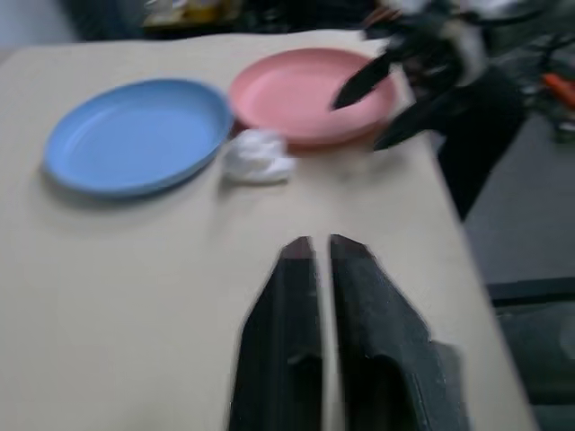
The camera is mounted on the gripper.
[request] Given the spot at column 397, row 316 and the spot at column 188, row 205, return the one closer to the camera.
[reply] the spot at column 397, row 316
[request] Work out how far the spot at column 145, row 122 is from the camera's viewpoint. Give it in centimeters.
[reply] 40.6 cm
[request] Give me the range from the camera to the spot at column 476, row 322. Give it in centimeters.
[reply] 23.6 cm
